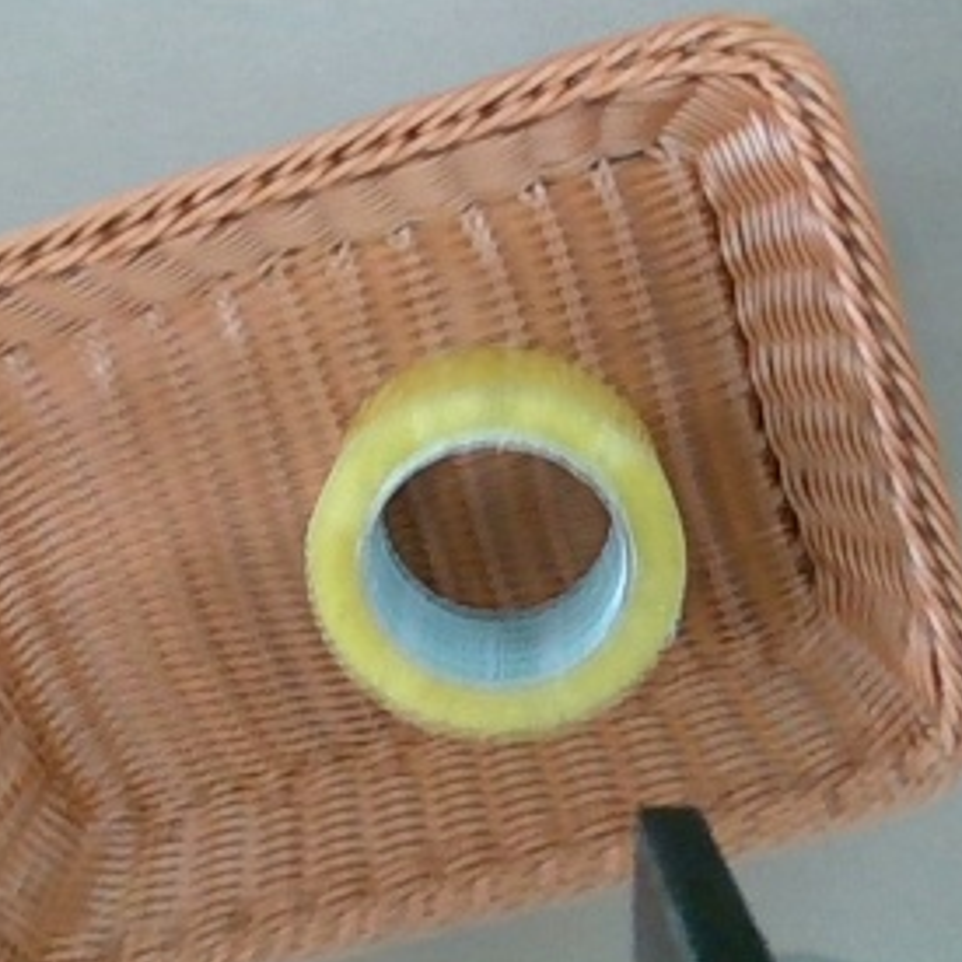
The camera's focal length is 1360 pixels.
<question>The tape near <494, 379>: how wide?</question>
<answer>Roughly 11.2 centimeters</answer>
